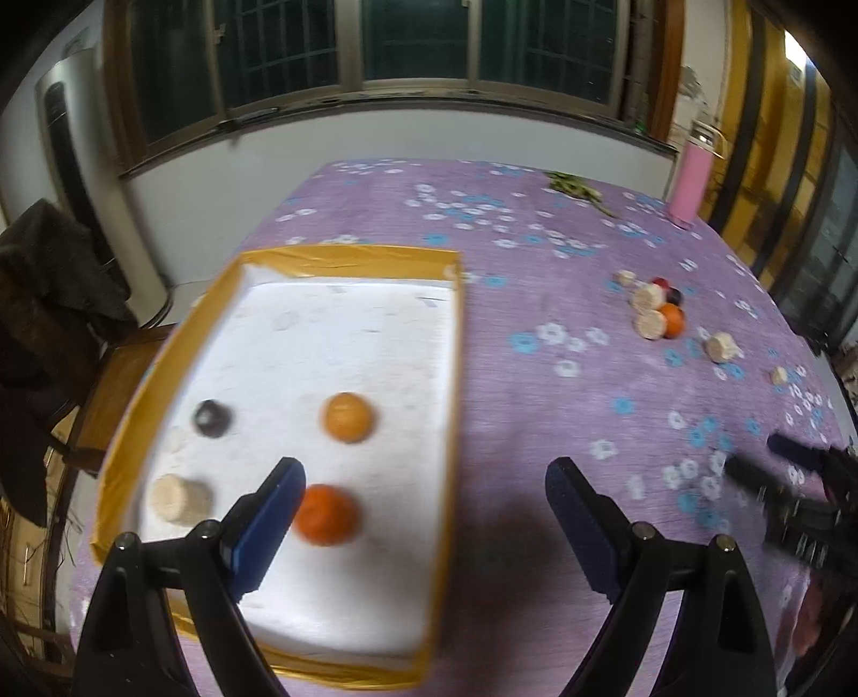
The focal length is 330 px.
Question: distance from camera to the pink bottle? In cm, please.
Answer: 44.6

Question: distance from camera to the brownish round fruit at x=349, y=420? In cm, please.
Answer: 19.0

Question: I'm about to grab the brownish round fruit at x=349, y=420. How wide is it? In cm, please.
Answer: 3.1

